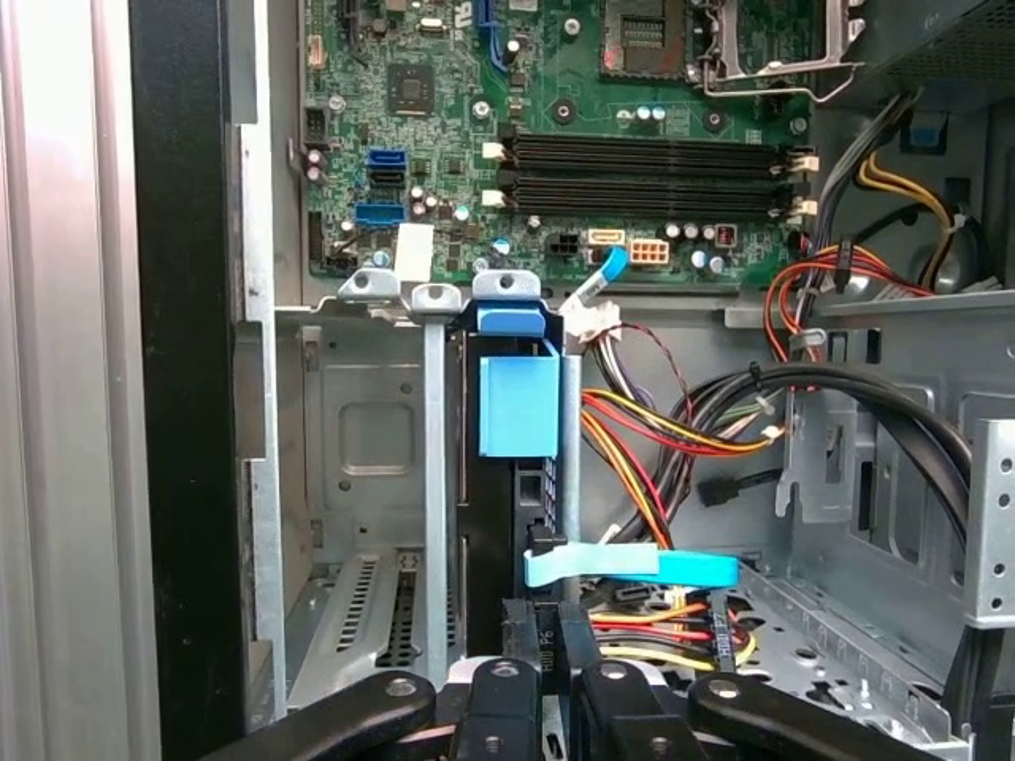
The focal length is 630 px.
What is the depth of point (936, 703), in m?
0.20
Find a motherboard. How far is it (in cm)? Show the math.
Position in the image: (533, 135)
Opposite edges: (303, 145), (804, 145)
Size in pixels = 804 - 303 = 501 px
Actual size ~ 23.7 cm
Depth = focal length * actual size / size in pixels = 630 * 23.7 / 501 = 29.8 cm
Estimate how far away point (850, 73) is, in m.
0.28
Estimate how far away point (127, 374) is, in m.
0.30
